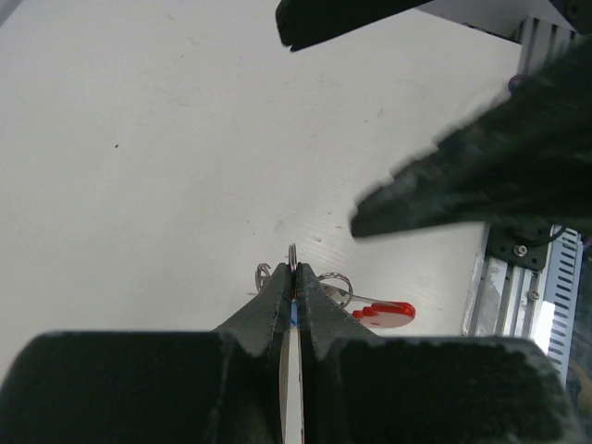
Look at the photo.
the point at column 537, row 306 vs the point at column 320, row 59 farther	The point at column 320, row 59
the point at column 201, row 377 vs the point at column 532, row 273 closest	The point at column 201, row 377
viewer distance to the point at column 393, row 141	18.8 inches
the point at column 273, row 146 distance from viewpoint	18.3 inches
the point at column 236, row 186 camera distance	17.5 inches
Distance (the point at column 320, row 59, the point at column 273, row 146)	6.1 inches
